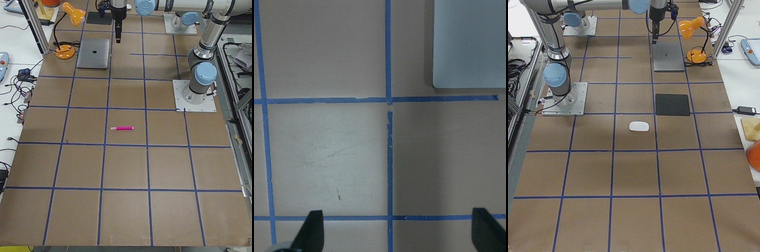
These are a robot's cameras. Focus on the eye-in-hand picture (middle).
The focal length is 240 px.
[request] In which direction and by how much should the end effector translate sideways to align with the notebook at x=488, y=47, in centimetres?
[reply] right: 18.8 centimetres
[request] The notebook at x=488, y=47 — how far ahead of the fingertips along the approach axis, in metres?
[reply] about 0.294 metres
